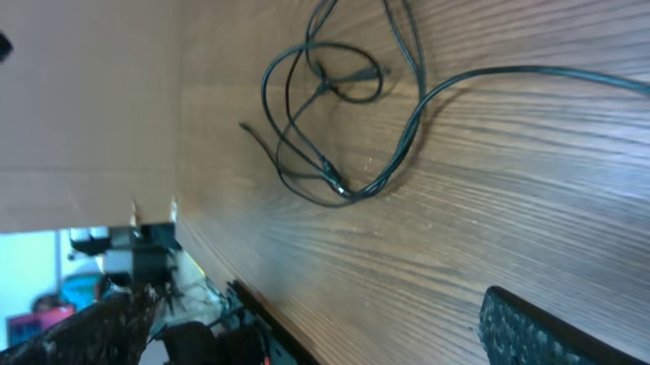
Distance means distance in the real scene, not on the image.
distance from the spot at pixel 509,17 to the spot at pixel 373,193 is roughly 19.8 centimeters
In this image, the depth of the spot at pixel 244,304 is roughly 54.7 centimeters.
The scene depth at the spot at pixel 373,193 is 36.0 centimeters.
From the viewpoint of this photo, the spot at pixel 525,165 is 24.8 centimeters away.
Relative to the camera, the spot at pixel 144,127 is deeper than the spot at pixel 509,17 by 60.9 centimeters.
